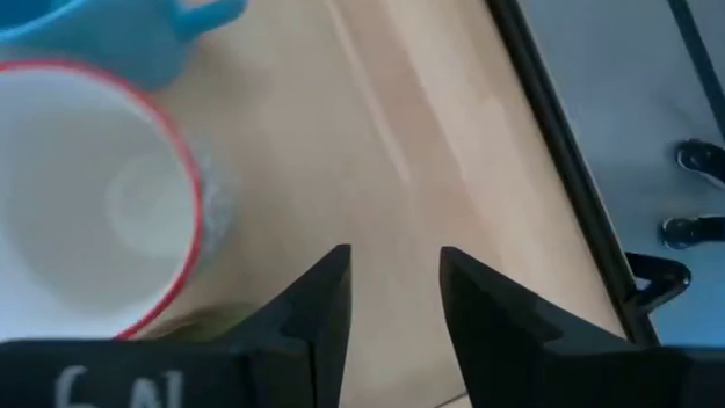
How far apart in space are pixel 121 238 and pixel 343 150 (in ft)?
0.437

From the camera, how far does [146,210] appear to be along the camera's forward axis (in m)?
0.109

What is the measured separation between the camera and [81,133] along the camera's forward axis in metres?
0.106

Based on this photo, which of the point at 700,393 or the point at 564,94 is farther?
the point at 564,94

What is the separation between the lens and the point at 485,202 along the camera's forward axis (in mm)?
391

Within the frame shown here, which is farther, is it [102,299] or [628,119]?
[628,119]

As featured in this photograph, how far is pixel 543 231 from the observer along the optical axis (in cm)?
40.3

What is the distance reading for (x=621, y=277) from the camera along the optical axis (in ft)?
1.323

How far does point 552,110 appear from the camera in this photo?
38.7cm

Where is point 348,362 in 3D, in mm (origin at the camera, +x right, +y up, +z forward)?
(-8, -94, 223)

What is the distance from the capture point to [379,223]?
22.5cm

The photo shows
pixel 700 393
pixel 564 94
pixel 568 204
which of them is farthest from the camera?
pixel 564 94

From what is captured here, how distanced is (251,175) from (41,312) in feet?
0.394

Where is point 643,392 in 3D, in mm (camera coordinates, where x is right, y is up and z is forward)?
(29, -20, 39)

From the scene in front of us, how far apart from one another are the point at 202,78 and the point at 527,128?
0.324 m

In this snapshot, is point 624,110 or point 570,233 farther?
point 624,110

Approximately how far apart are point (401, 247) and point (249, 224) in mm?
90

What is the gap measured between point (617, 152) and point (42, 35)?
1.672 m

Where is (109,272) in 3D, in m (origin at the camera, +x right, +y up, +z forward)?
(-0.074, -0.020, 0.108)

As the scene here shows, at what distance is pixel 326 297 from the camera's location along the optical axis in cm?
7.6

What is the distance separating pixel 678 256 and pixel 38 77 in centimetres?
189.4

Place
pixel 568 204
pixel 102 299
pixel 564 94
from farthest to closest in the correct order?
1. pixel 564 94
2. pixel 568 204
3. pixel 102 299

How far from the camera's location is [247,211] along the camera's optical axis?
0.695 ft
